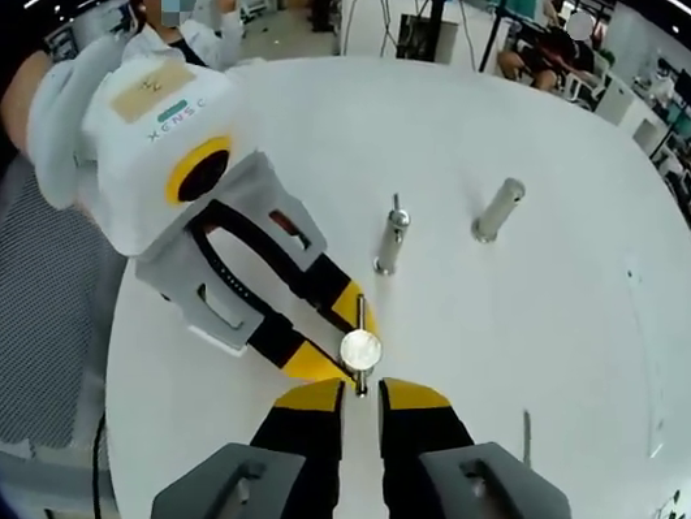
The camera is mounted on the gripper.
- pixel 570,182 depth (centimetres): 28
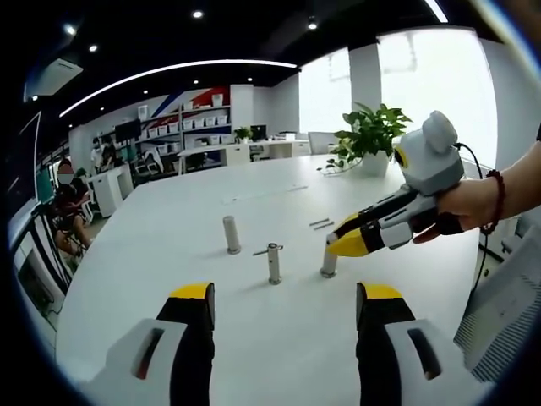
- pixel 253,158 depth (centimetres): 431
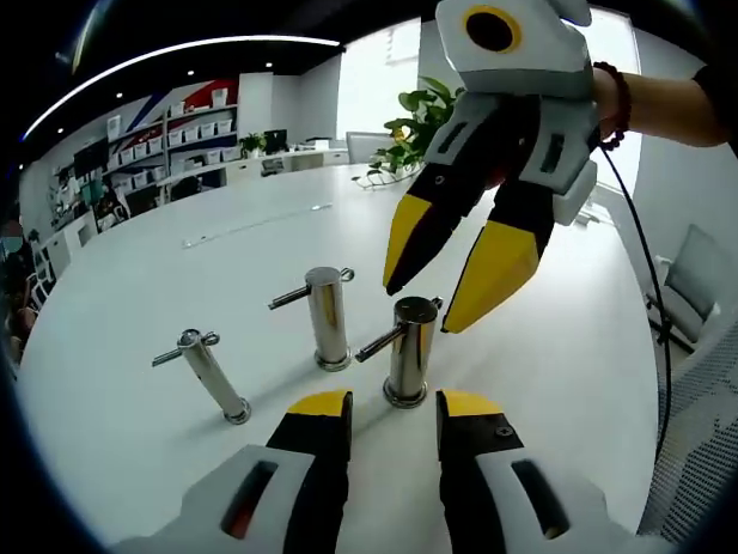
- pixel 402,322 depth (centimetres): 10
